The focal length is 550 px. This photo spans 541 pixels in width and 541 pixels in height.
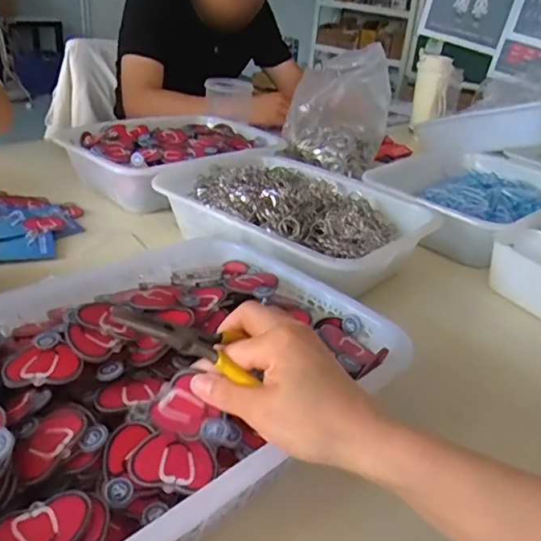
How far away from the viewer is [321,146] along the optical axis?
3.098ft

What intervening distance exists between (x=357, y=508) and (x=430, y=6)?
1791 mm

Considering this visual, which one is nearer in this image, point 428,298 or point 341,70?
point 428,298

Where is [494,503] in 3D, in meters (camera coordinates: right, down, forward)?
(0.117, 0.121, 0.284)

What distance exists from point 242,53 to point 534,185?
835 millimetres

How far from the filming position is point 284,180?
76.9 cm

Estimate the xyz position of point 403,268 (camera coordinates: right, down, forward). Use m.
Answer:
(0.159, -0.003, 0.651)

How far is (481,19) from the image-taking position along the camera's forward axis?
1.71m

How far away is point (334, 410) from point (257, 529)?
0.403ft

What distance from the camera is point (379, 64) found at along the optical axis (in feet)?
3.18

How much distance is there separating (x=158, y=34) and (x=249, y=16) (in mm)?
239

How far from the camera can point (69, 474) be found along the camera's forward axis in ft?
1.12

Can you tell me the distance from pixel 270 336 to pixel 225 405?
47 mm

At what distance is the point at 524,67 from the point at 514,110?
70.5 cm

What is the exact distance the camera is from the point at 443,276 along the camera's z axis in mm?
690

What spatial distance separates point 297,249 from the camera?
22.56 inches

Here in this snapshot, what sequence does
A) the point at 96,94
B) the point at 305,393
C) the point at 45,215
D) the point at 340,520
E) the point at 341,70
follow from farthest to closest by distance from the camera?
the point at 96,94 → the point at 341,70 → the point at 45,215 → the point at 340,520 → the point at 305,393

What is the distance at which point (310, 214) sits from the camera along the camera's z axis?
0.70 m

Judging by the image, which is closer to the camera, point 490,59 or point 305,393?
point 305,393

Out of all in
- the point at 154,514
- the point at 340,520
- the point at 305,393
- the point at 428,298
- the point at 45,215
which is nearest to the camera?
the point at 305,393

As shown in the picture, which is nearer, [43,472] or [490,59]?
[43,472]

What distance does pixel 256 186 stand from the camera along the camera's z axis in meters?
0.71

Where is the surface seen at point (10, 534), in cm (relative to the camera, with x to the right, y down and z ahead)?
(-13.9, 14.1, 29.3)
